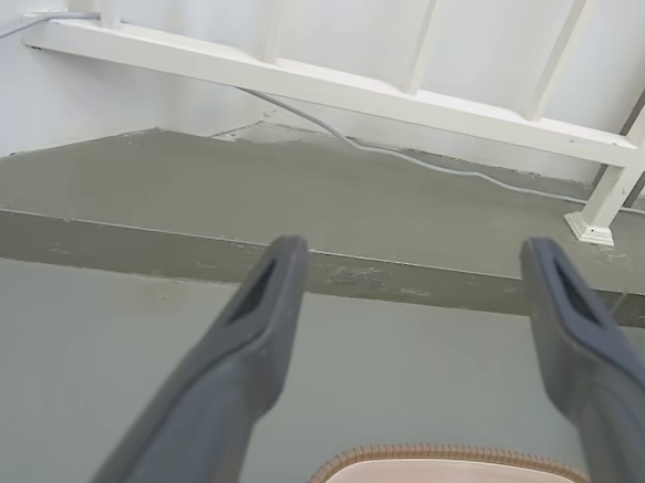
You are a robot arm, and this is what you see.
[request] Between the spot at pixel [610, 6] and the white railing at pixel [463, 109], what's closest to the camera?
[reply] the white railing at pixel [463, 109]
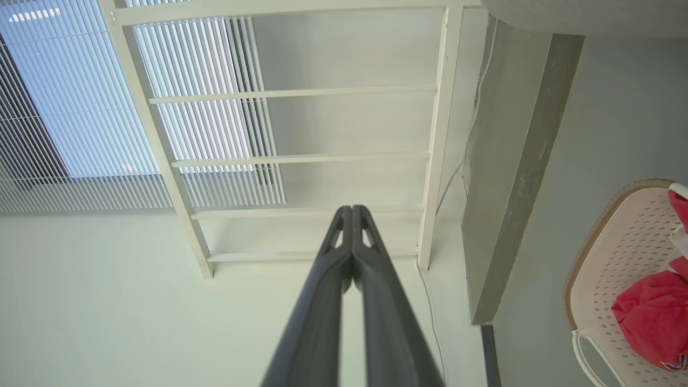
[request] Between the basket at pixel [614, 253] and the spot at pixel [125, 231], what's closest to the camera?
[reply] the basket at pixel [614, 253]
